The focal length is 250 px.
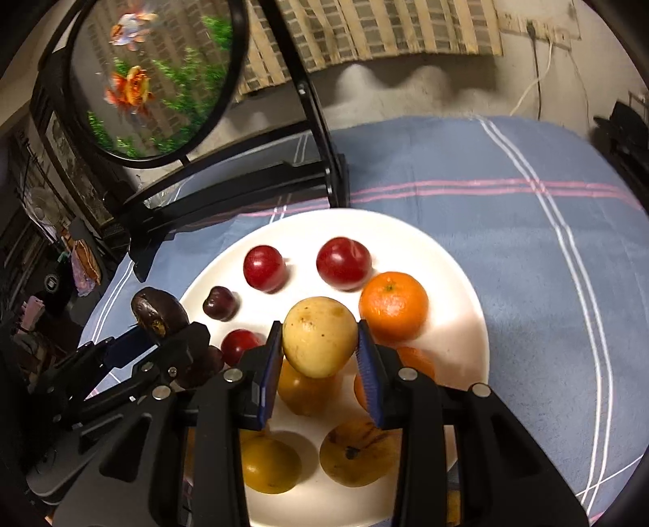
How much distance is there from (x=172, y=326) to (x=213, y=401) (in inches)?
3.02

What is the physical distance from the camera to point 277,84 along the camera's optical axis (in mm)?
575

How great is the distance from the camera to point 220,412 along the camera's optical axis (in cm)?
5.7

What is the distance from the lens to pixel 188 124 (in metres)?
0.22

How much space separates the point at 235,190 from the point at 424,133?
0.27 meters

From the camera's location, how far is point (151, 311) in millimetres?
116

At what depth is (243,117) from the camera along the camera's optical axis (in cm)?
81.5

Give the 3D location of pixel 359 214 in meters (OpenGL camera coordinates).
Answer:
(0.032, 0.043, -0.208)

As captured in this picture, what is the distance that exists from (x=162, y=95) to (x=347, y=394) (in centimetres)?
33.7

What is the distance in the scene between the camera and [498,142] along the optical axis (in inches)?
9.25

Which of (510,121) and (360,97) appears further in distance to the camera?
(360,97)

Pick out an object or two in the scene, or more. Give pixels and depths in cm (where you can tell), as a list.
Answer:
- white plate [442, 260]: 15.5 cm
- dark brown wrinkled fruit [156, 314]: 11.5 cm
- round goldfish panel [154, 81]: 17.0 cm
- tangerine [394, 306]: 14.0 cm
- blue checked cloth [548, 284]
- pale yellow round fruit [319, 337]: 10.1 cm

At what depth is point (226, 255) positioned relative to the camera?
0.24 m

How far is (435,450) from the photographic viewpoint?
0.04 meters

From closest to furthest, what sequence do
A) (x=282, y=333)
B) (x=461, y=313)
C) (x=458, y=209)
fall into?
(x=282, y=333) < (x=461, y=313) < (x=458, y=209)

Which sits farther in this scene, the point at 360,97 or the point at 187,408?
the point at 360,97

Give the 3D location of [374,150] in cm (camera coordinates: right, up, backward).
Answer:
(7.3, 15.8, -31.4)

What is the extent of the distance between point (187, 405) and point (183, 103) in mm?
280
